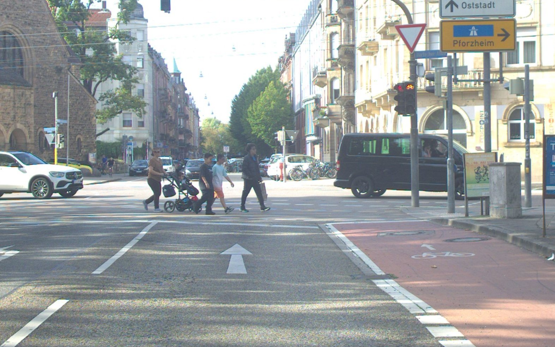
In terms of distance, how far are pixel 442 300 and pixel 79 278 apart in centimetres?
436

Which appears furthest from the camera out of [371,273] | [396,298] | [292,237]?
[292,237]

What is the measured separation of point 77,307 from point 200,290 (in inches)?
73.9

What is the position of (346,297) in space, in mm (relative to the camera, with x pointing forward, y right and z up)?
(12492, 712, -1267)

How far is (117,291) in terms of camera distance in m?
12.8

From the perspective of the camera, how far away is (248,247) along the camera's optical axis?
62.2 feet

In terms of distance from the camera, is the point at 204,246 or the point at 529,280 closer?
the point at 529,280

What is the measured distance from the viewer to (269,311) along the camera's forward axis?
11.4 m

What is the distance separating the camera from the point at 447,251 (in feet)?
58.0

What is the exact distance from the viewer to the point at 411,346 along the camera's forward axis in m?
9.37

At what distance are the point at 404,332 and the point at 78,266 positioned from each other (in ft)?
22.1

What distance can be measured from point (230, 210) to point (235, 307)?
17354 mm

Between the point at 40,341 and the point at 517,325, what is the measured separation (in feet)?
13.1

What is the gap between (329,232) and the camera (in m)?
22.5

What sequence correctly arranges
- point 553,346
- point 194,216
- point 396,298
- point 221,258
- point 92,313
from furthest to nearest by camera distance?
1. point 194,216
2. point 221,258
3. point 396,298
4. point 92,313
5. point 553,346

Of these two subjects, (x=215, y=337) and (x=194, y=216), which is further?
(x=194, y=216)

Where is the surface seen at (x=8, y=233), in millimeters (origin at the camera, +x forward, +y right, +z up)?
(22423, -4979, -1112)

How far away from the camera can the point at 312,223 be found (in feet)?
80.0

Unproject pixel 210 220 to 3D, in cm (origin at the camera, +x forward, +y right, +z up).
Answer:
(2510, -140, -96)

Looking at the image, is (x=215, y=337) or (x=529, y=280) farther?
(x=529, y=280)

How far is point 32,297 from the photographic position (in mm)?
12314

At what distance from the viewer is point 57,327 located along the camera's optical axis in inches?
402

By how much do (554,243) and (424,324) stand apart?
6.82 metres
